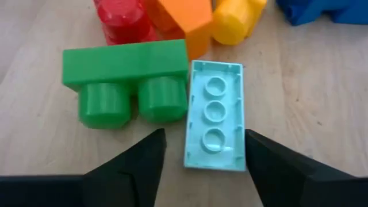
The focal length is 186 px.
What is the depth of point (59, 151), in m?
0.103
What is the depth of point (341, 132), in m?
0.111
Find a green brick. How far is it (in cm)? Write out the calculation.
Position in the image: (127, 77)
Edges: (74, 90), (187, 80)
Apparent size = √((187 − 74)² + (90 − 80)²) = 113 px
Actual size ≈ 5.8 cm
Depth = focal length × actual size / apparent size = 186 × 5.8 / 113 = 9.5 cm
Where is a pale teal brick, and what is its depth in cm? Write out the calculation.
Position in the image: (213, 115)
Edges: (214, 169), (222, 62)
Apparent size = √((222 − 214)² + (169 − 62)²) = 107 px
Actual size ≈ 6.1 cm
Depth = focal length × actual size / apparent size = 186 × 6.1 / 107 = 10.6 cm
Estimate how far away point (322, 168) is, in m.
0.062
